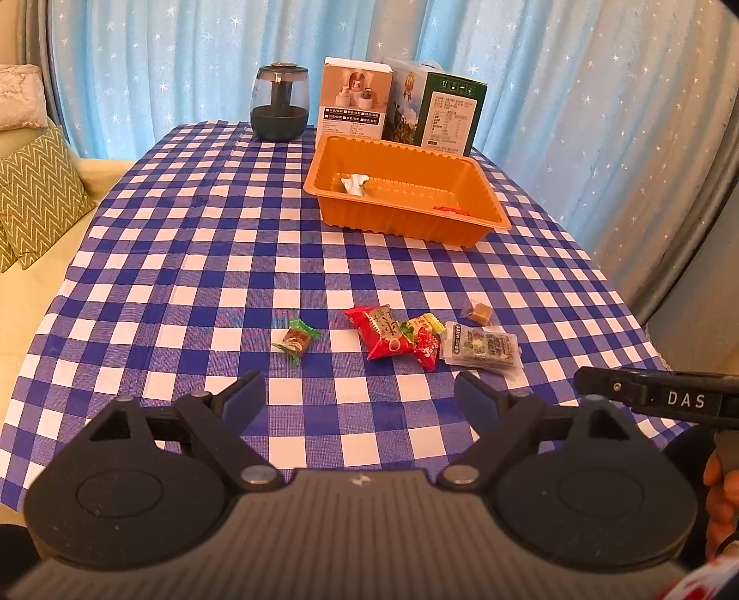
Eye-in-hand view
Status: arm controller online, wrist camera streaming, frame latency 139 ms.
[request] camera to the orange tray at column 485, row 226 distance pls
Measure in centimetres. Tell me briefly.
[reply] It's 43.5 cm away.
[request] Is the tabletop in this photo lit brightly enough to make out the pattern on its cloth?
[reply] Yes, the tabletop is brightly lit and the pattern on its cloth is easy to make out.
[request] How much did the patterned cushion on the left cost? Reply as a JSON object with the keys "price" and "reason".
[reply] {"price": null, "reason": "The photo can't show what the cushion cost."}
[request] What's the spatial distance between the green box at column 439, row 109 and the brown caramel at column 478, row 310? Measure in centimetres. Tell me briefly.
[reply] Straight line: 39.9 cm.
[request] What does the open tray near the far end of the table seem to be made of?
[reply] It seems to be made of molded plastic.
[request] Looking at this photo, would you say the green box at column 439, row 109 is nearer to the camera than the green-brown candy at column 297, row 340? Reply YES or NO.
[reply] NO
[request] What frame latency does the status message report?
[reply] The status message reports a frame latency of 139 ms.
